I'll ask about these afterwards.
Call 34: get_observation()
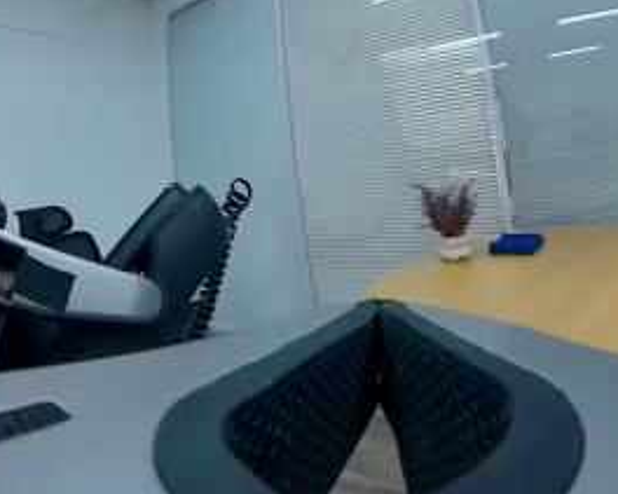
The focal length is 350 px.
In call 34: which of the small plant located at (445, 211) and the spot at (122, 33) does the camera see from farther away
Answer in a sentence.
Of the pair the small plant located at (445, 211) and the spot at (122, 33), the one farther out is the spot at (122, 33).
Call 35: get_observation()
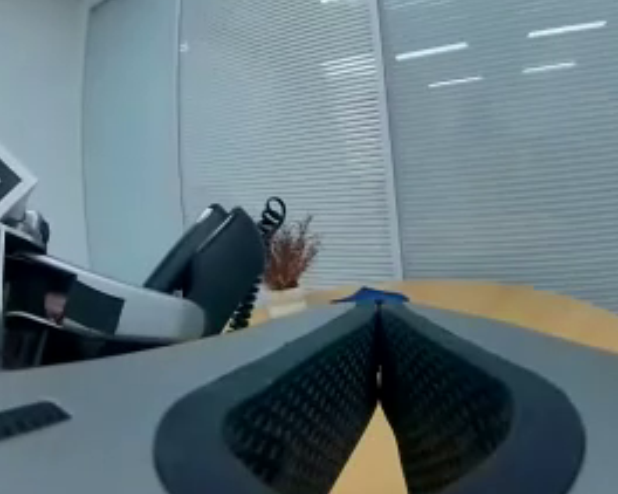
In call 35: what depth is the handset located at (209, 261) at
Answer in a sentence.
The estimated depth of the handset located at (209, 261) from the camera is 0.24 m.
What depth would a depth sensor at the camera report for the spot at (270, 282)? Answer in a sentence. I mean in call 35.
The distance between the lens and the spot at (270, 282) is 0.87 m.
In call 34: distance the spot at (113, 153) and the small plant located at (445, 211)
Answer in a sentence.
Measured point to point, the spot at (113, 153) and the small plant located at (445, 211) are 2.10 m apart.
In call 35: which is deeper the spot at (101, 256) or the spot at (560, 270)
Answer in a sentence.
Of the spot at (101, 256) and the spot at (560, 270), the more remote from the camera is the spot at (101, 256).
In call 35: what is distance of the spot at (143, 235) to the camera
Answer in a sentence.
The depth of the spot at (143, 235) is 1.92 m.
